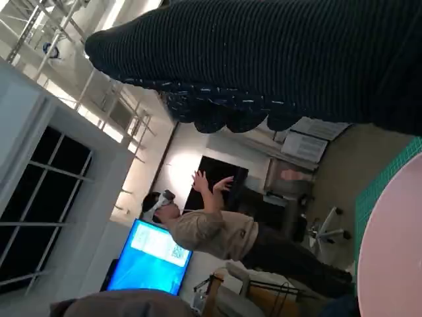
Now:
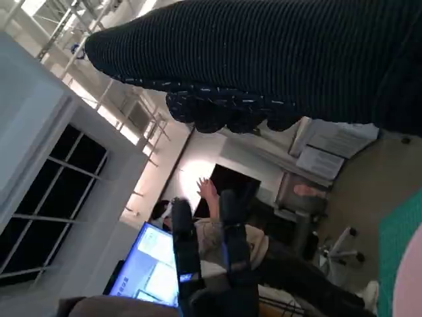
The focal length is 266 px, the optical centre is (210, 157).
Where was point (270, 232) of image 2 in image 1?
[260, 218]
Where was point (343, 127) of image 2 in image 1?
hidden
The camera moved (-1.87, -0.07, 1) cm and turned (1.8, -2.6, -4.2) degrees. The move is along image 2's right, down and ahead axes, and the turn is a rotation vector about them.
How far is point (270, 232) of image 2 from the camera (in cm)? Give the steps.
In image 1: (260, 218)
Lens distortion: small
With the camera's turn undone = (260, 218) rotated by (-1.8, 2.6, 4.2) degrees = (268, 231)
Parallax in x = 268 - 270 = -2 px, too small to triangulate
Depth ≈ 284.2 cm
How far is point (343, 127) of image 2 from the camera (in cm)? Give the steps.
In image 1: hidden, so can't triangulate
Depth ≈ 289.9 cm
